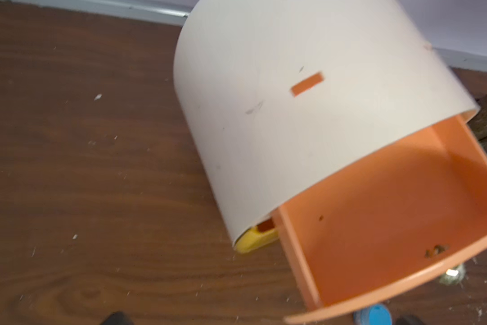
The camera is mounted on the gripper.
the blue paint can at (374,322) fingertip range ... 12.9 inches
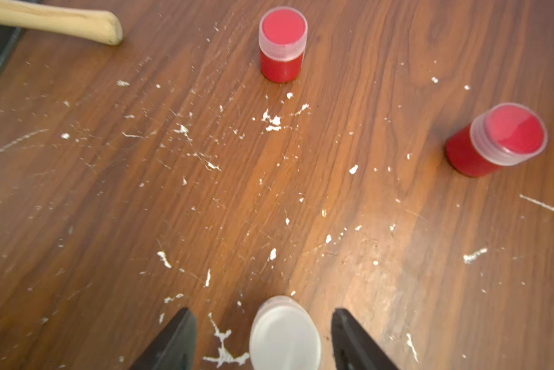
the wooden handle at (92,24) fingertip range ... 9.2 inches
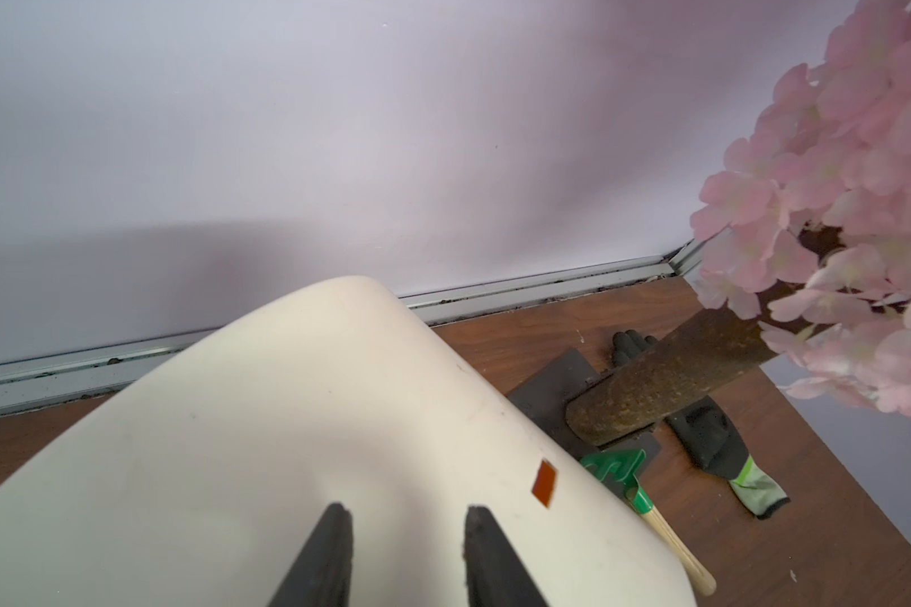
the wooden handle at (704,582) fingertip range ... 17.1 inches
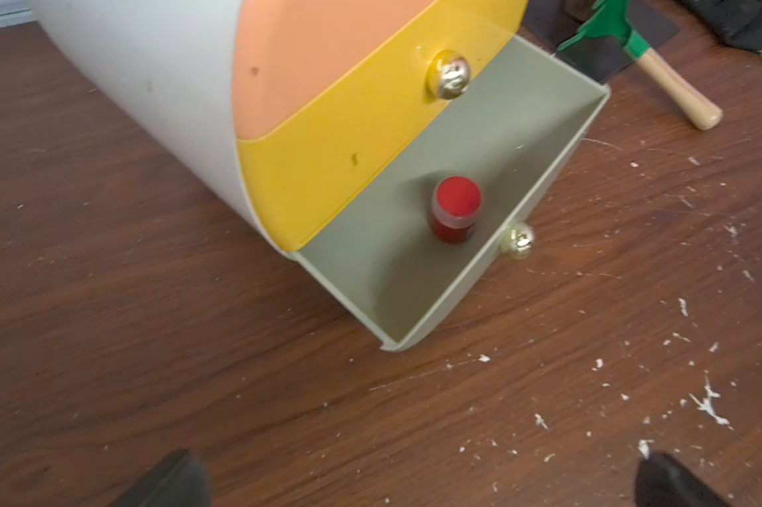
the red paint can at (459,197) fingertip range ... 8.4 inches
